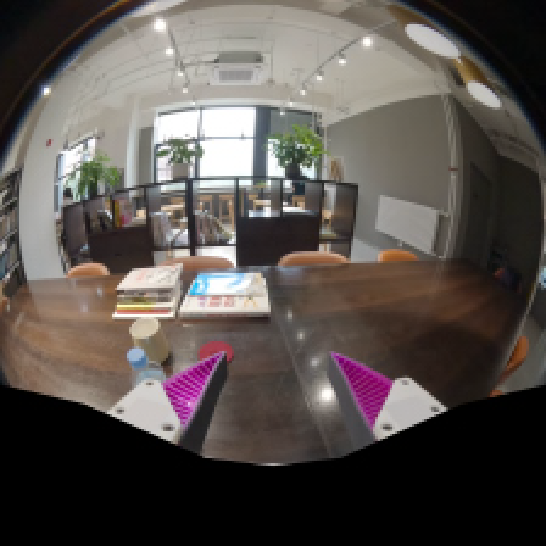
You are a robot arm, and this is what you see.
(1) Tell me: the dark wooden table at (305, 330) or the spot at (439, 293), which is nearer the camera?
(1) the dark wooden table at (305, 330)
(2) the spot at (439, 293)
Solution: (1)
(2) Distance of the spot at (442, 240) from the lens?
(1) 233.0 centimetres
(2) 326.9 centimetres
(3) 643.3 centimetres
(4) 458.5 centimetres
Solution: (1)
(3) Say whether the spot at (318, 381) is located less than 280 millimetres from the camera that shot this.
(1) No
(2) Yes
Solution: (1)
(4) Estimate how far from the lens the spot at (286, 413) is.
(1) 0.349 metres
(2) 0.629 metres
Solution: (1)
